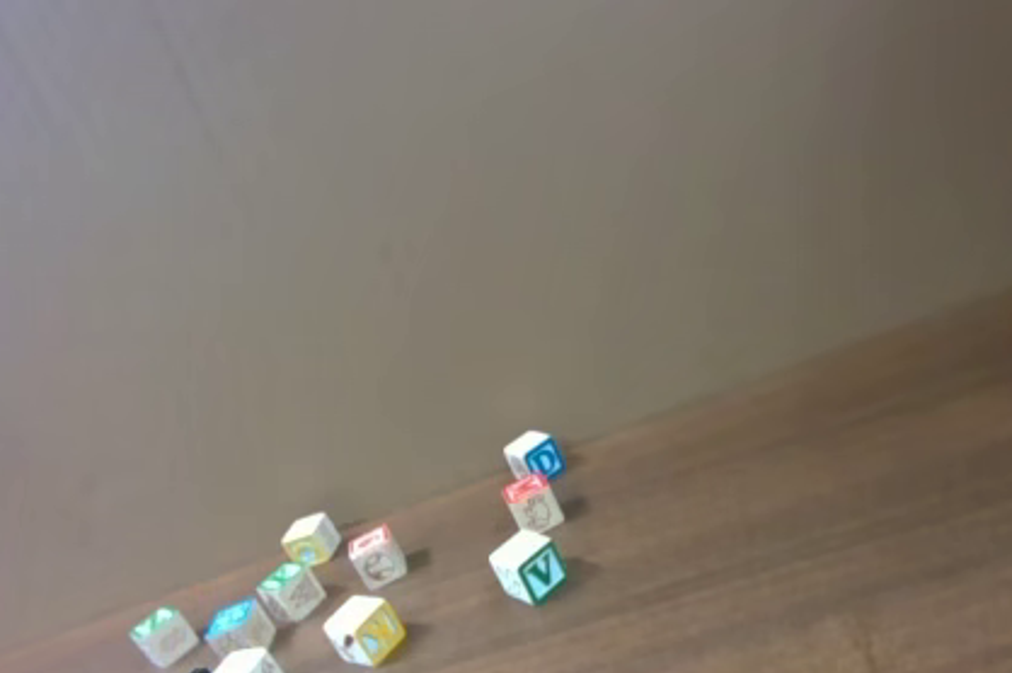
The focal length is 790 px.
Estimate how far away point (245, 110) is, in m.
0.518
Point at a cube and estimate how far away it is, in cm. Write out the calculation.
Location: (366, 630)
Endpoints: (339, 654), (389, 608)
Span in the image = sqrt((389 - 339)^2 + (654 - 608)^2) = 68 px
Physical span ≈ 4.0 cm
Depth = focal length * physical span / span in the image = 790 * 4.0 / 68 = 46.5 cm
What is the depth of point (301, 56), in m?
0.506
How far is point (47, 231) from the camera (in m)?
0.547
